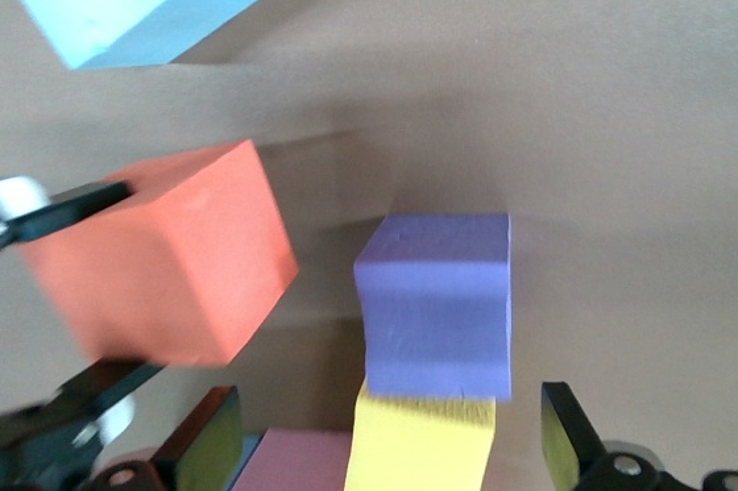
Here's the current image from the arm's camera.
The orange block at (165,252) on the left side of the tool?
a) Yes
b) No
a)
The purple block at (435,304) on the left side of the tool?
a) Yes
b) No
b)
Would moving the gripper 3.8 centimetres in its pointing direction leave it still before the purple block at (435,304)?
a) No
b) Yes
a)
Along the approach direction, how far must the gripper still advance to reach the orange block at (165,252) in cm? Round it.
2 centimetres
